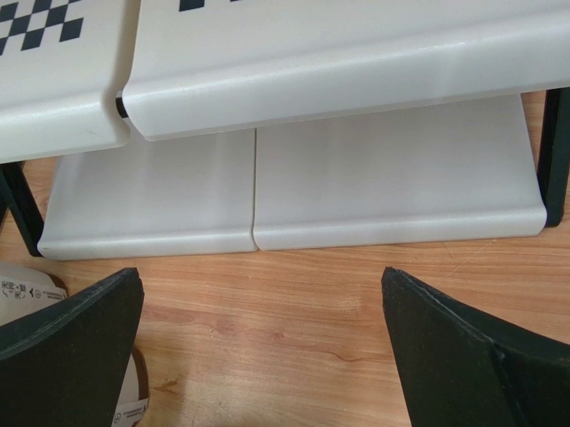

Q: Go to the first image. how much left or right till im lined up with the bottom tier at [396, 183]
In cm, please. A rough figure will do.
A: right by 11 centimetres
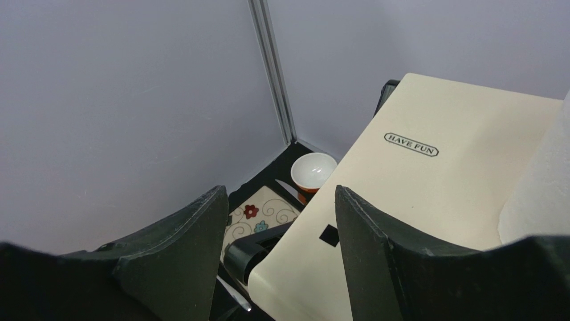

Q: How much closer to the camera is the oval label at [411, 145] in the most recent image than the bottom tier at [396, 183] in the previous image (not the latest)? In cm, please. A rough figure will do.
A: 12 centimetres
